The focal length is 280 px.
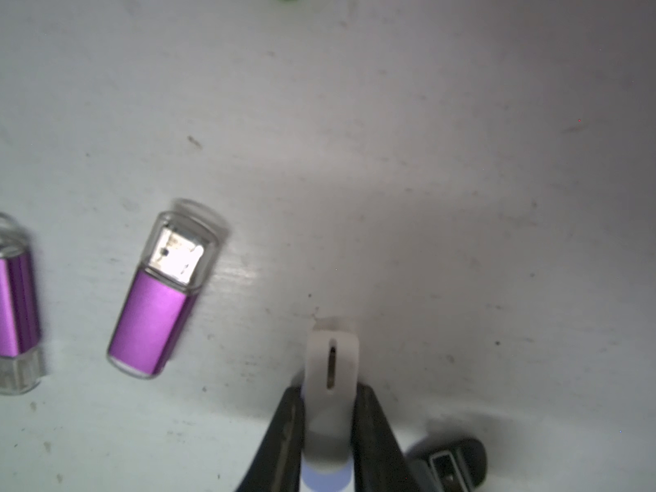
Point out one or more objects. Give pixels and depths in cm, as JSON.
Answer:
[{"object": "white drive", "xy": [333, 349], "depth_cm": 8.8}]

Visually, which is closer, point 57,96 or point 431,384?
point 57,96

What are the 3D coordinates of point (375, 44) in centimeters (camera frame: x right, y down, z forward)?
(1.1, -4.4, 6.5)

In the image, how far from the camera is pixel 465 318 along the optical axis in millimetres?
88

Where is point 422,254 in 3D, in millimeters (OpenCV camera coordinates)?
(27, 2, 81)

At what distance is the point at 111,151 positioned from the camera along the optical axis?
0.231ft

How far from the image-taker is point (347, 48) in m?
0.065

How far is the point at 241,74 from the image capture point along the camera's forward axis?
0.066 meters

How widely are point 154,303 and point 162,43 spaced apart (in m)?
0.062

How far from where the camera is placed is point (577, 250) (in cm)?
8.2

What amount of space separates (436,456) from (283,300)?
2.98 inches

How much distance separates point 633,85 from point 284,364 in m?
0.117

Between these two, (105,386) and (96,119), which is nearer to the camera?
(96,119)

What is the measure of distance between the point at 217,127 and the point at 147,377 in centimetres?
7.8

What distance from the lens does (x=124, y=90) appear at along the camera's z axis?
0.218 ft

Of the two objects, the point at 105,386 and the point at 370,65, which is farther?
the point at 105,386

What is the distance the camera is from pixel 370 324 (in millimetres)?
88

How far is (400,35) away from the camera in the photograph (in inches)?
2.55
